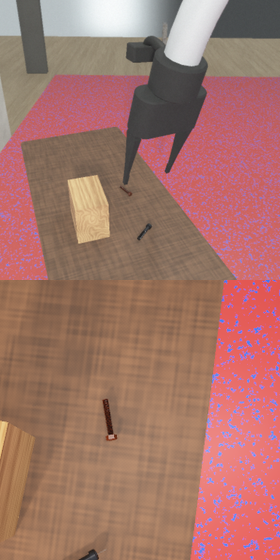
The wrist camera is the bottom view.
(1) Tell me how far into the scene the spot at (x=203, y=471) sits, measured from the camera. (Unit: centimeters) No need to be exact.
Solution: The spot at (x=203, y=471) sits about 27 centimeters away.
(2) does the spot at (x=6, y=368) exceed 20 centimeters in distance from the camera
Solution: Yes
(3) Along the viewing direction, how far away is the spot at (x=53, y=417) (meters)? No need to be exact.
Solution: Depth: 0.27 meters.
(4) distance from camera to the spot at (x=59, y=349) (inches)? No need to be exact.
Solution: Depth: 11 inches.
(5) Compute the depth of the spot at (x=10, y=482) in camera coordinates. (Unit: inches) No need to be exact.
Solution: I'd say 9 inches.
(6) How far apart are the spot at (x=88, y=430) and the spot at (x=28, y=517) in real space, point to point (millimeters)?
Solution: Around 87 millimeters, point to point.
